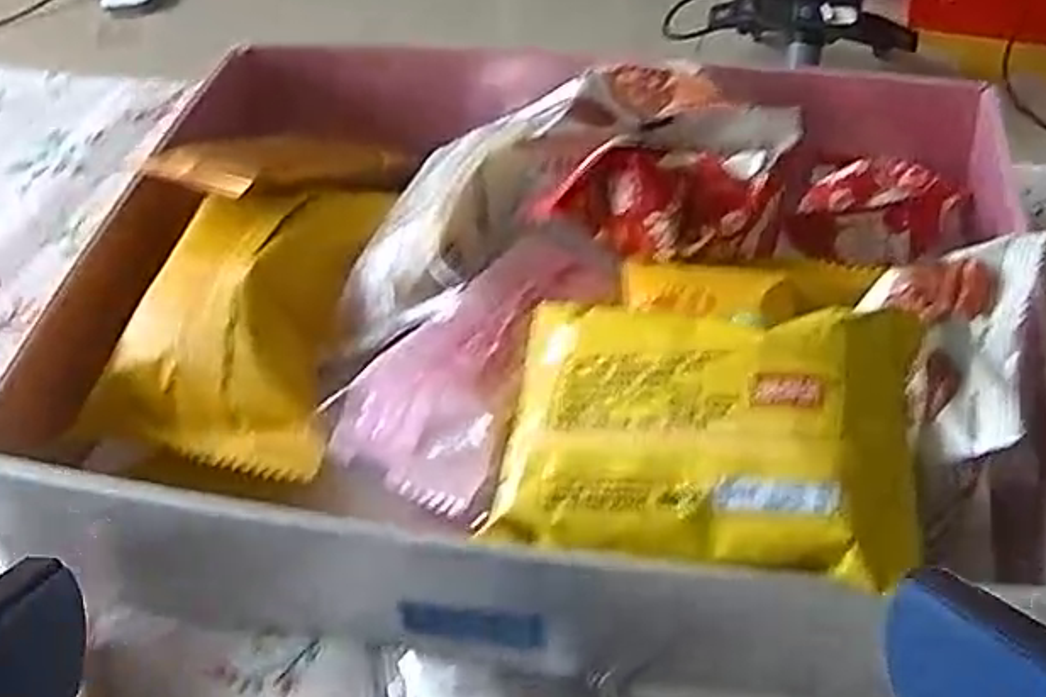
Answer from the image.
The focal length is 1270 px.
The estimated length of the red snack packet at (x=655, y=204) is 6.3 centimeters.
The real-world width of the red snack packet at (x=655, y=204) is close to 2.8 centimeters.
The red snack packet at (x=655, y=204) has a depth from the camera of 31.8 centimeters.
